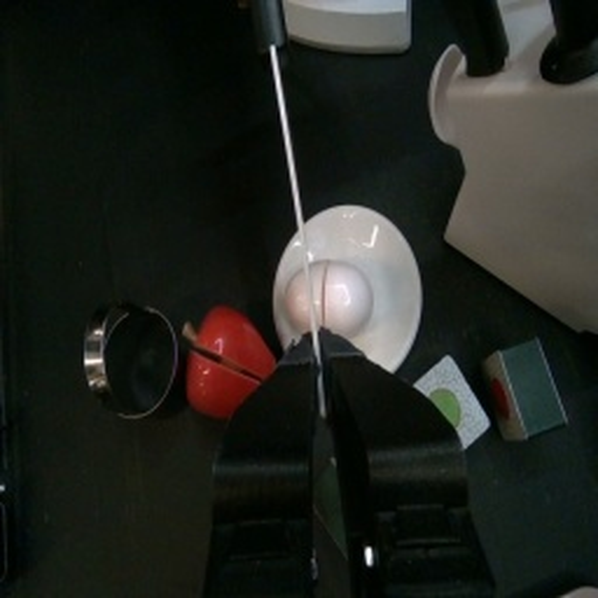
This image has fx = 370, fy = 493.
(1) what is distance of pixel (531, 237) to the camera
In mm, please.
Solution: The depth is 202 millimetres.
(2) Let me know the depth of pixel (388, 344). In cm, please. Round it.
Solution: Approximately 25 centimetres.
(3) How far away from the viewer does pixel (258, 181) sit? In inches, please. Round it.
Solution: Pixel (258, 181) sits about 12 inches away.
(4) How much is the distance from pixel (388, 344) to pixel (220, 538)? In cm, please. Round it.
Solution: approx 19 centimetres
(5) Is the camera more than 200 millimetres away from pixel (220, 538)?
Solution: no
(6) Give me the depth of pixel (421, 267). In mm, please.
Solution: About 264 millimetres.
